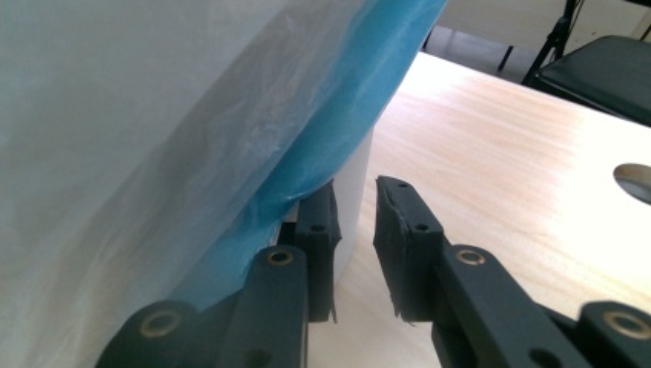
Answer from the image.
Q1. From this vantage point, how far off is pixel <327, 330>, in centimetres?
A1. 19.4cm.

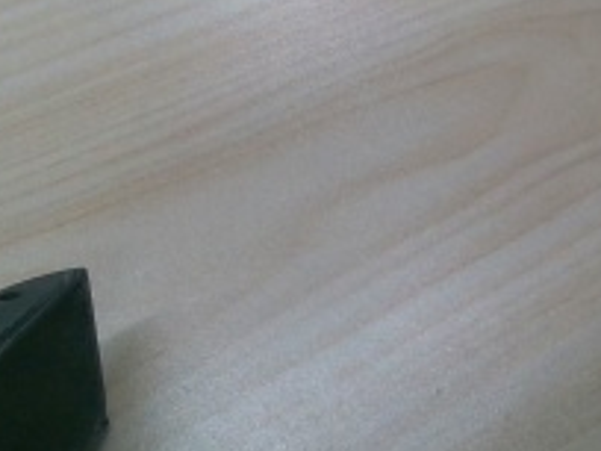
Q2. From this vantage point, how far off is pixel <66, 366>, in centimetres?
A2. 8.0cm.

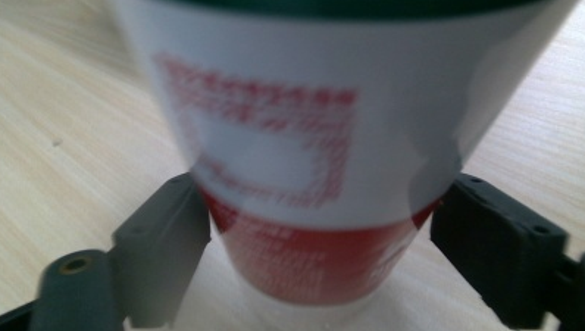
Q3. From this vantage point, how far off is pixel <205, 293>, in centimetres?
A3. 13.7cm.

